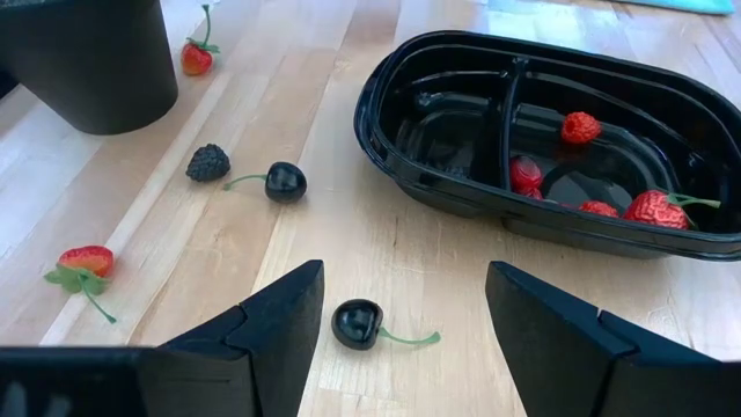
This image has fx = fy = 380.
<question>Listing them right to left as the camera sees them, which should I name first, the blackberry or the red berry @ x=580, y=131?</question>
<answer>the red berry</answer>
<question>If you cut out the red berry and the blackberry and pasted them in a row reversing their left-to-right order, which would be leftmost, the red berry or the blackberry?</question>
<answer>the red berry</answer>
